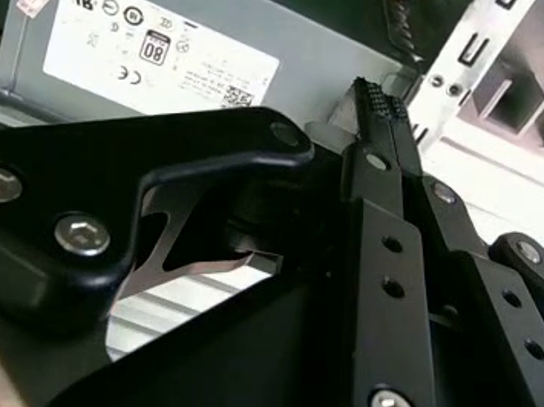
[request] Distance to the point at column 488, row 263 exceeds distance to the point at column 360, row 328 by how much?
Options: 0.3 cm | 1.3 cm | 0.6 cm | 2.5 cm
[reply] 2.5 cm
[request] distance camera the point at column 270, row 127
Options: 7.6 cm | 11.7 cm
[reply] 11.7 cm
[request] What distance is the point at column 463, row 115 from the camera at?
Options: 54.7 cm | 38.7 cm
[reply] 38.7 cm
[request] Compute the depth of the point at column 94, row 136 in camera coordinates.
Options: 5.0 cm | 9.4 cm
[reply] 9.4 cm
[request] Work out how far the point at column 350, row 286 is from the camera's viewpoint.
Options: 32.8 cm | 16.3 cm | 8.1 cm
[reply] 8.1 cm
[request] How far back from the lens is the point at column 397, row 42?
Options: 22.3 cm | 73.1 cm | 40.4 cm
[reply] 22.3 cm
[request] If you measured straight from the point at column 270, row 127 to the point at column 94, row 136 with a ruler, what would you get?
Options: 6.3 cm | 3.6 cm
[reply] 3.6 cm
